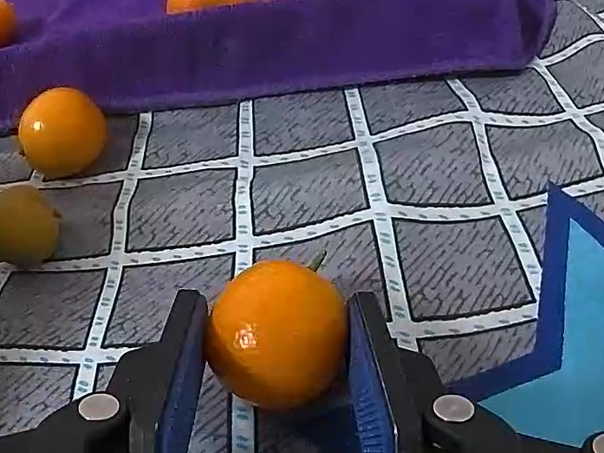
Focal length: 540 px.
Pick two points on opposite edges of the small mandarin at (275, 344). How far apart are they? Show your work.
Actual size: about 3.3 cm
Edge pixels: (271, 412), (282, 259)
Apparent size = sqrt((282 - 271)^2 + (412 - 259)^2) = 153 px
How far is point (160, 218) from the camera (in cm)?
17.5
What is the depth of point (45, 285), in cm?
15.8
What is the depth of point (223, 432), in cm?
11.6
